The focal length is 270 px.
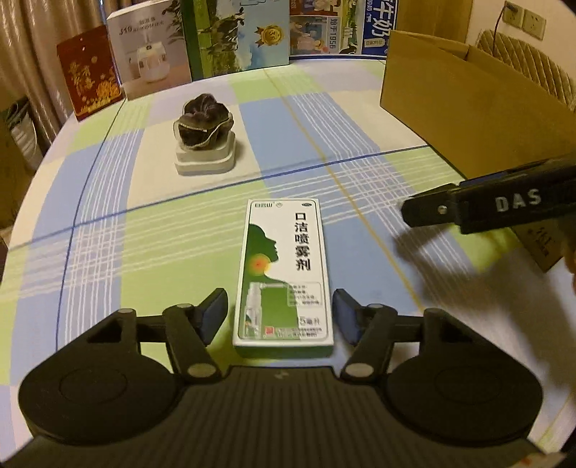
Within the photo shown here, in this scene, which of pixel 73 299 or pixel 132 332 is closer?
pixel 132 332

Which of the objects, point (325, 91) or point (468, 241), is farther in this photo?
point (325, 91)

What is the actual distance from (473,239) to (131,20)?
0.573m

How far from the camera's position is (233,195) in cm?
24.8

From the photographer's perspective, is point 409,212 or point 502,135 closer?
point 409,212

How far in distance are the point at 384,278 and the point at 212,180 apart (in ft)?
0.608

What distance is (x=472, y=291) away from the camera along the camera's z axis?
0.177 meters

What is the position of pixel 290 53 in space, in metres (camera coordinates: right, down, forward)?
(0.020, -0.376, 0.493)

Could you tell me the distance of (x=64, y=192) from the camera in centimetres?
26.2

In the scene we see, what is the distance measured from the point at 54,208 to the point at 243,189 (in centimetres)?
24.5

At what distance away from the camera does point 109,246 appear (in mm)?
213

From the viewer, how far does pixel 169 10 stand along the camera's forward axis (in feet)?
1.025

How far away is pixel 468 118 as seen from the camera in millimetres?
223

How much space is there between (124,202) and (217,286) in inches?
5.77

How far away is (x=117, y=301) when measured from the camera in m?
0.179

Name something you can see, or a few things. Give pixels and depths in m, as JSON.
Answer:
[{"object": "red packet", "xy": [89, 75], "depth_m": 0.338}, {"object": "checked tablecloth", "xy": [108, 223], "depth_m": 0.230}]

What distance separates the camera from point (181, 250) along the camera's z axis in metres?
0.211

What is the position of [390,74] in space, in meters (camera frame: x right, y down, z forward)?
(0.155, -0.217, 0.312)
